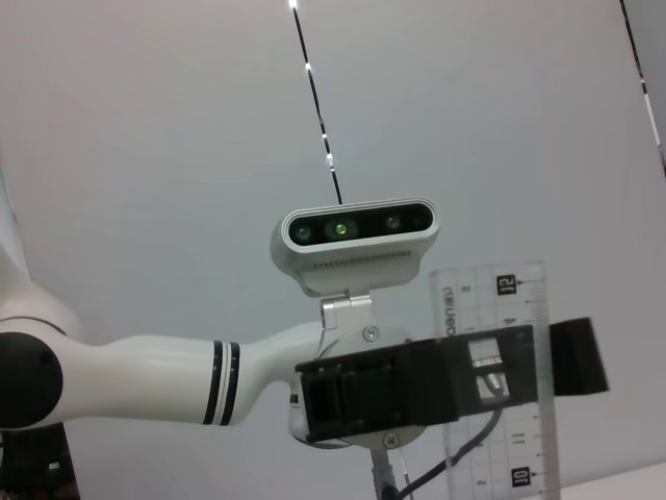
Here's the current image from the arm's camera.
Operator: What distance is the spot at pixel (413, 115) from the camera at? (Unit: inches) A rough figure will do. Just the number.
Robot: 31
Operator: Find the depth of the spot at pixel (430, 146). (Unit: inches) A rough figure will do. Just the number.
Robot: 31
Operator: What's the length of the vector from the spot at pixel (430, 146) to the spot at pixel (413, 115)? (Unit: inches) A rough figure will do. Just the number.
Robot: 2
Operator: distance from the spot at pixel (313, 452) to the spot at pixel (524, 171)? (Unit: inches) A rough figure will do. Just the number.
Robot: 17
